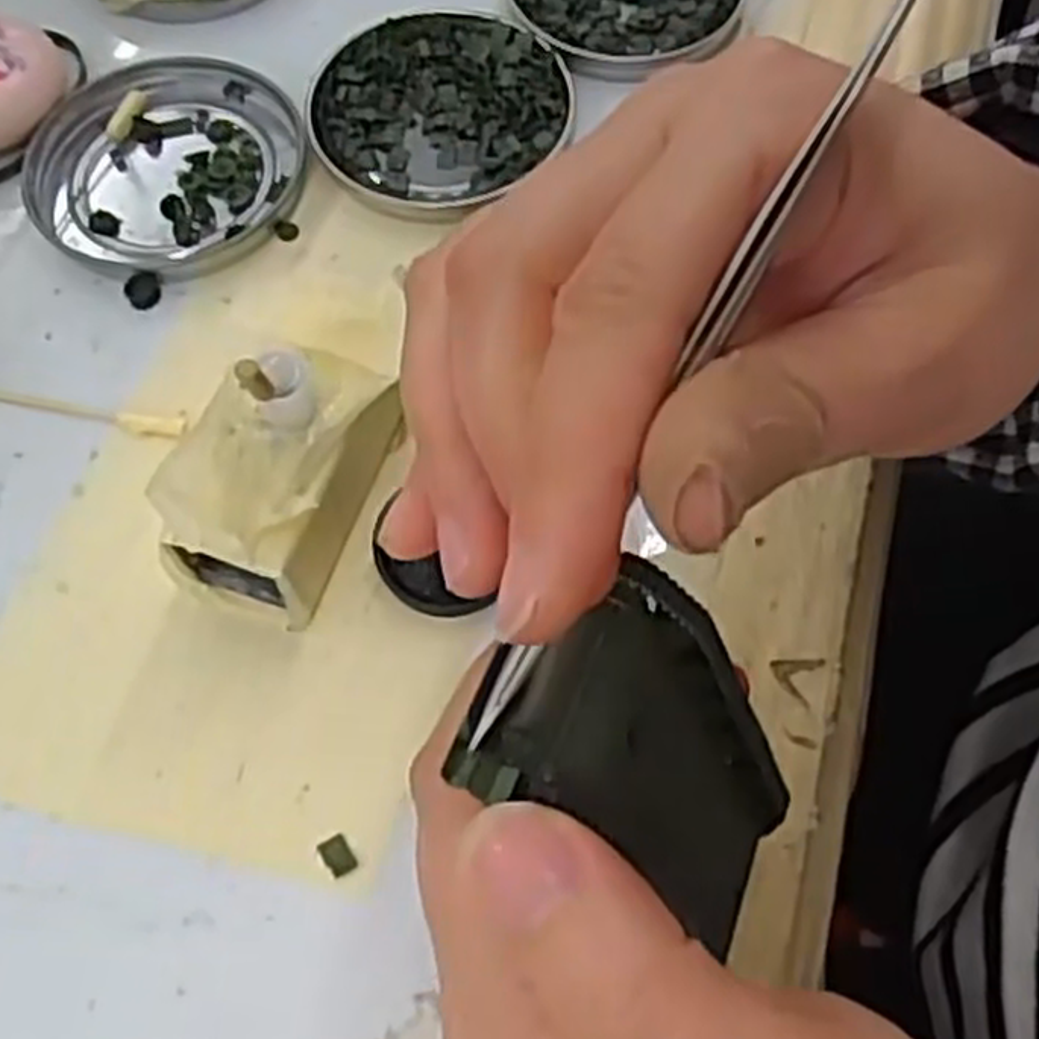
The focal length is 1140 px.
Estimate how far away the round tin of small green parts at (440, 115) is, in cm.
34.9
